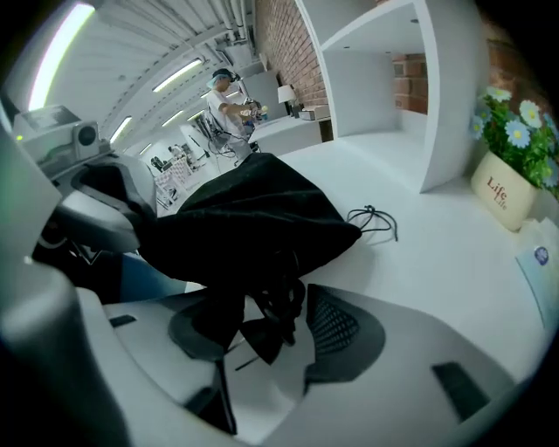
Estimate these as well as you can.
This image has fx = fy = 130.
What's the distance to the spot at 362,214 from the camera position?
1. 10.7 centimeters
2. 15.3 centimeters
2.
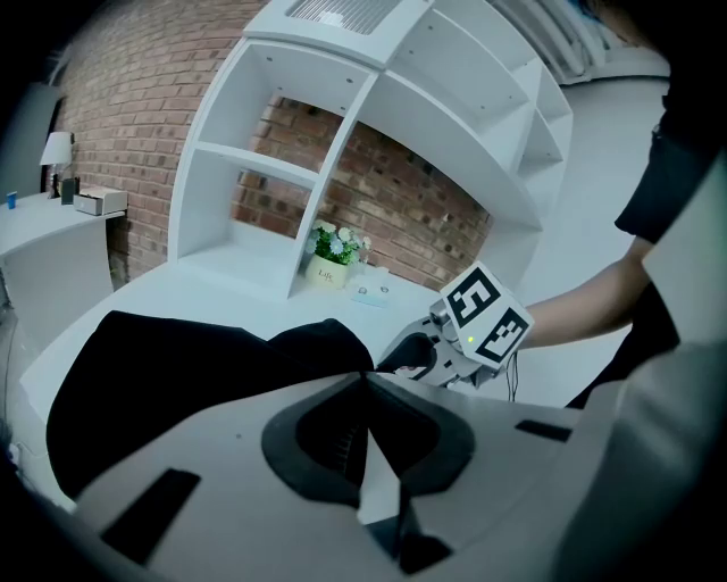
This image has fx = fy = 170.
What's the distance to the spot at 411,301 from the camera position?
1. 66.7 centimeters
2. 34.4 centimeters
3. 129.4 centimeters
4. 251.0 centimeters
1.
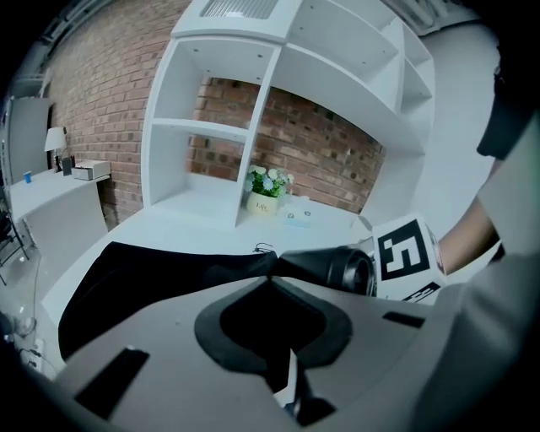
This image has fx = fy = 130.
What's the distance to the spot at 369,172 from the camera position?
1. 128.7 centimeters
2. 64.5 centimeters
2.
